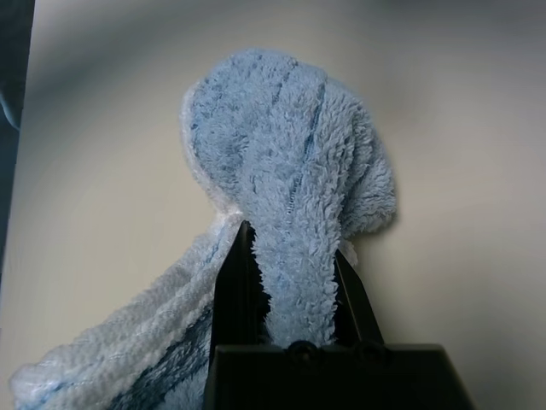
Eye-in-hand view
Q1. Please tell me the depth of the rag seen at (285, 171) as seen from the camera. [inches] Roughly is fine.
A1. 4 in.

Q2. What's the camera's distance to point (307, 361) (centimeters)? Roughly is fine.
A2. 6 cm.

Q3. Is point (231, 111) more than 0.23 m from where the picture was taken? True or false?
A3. False.

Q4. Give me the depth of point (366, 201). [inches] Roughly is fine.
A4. 5 in.

